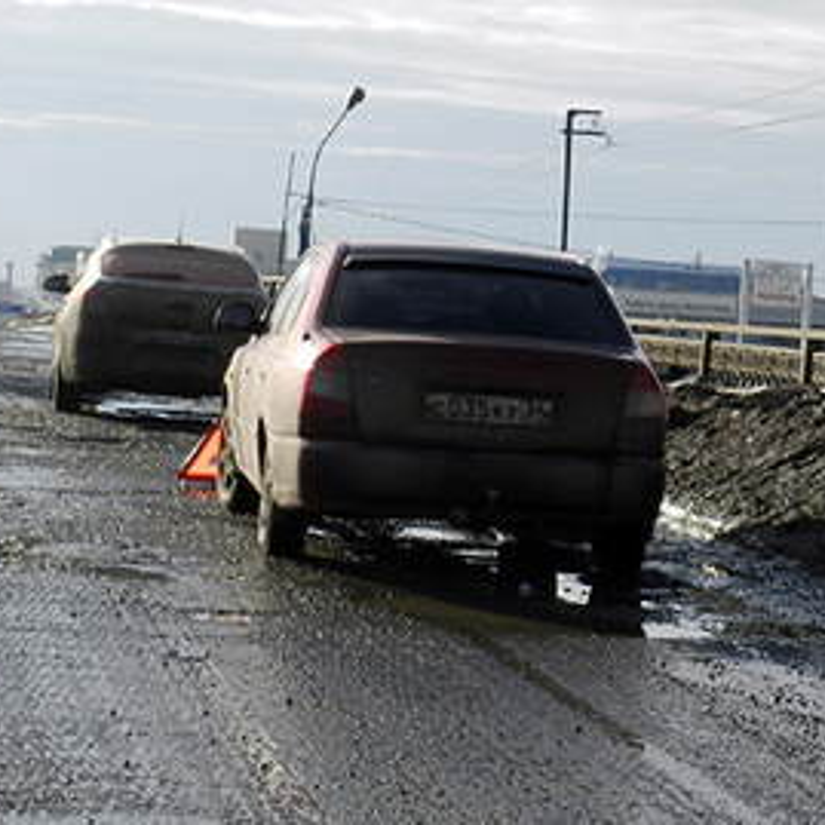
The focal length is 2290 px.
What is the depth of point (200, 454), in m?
13.445
